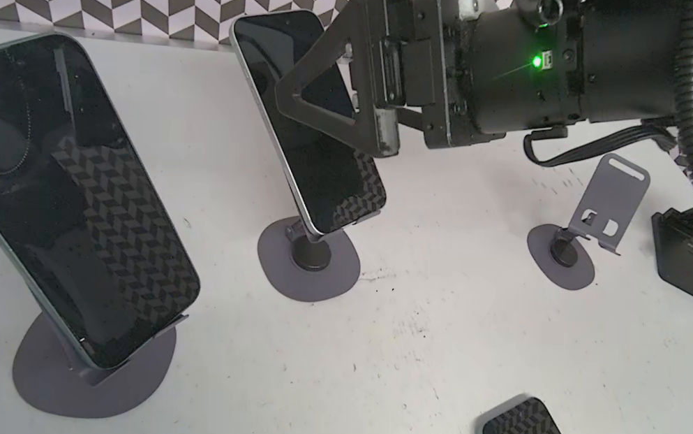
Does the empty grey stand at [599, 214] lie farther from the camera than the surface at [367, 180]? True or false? true
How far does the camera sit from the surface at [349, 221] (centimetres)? approx. 35.4 centimetres
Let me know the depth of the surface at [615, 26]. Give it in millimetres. approx. 187 millimetres
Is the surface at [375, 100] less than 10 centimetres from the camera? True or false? false
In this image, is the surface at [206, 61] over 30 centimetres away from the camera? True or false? true
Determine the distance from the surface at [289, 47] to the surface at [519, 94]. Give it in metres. approx. 0.186 metres
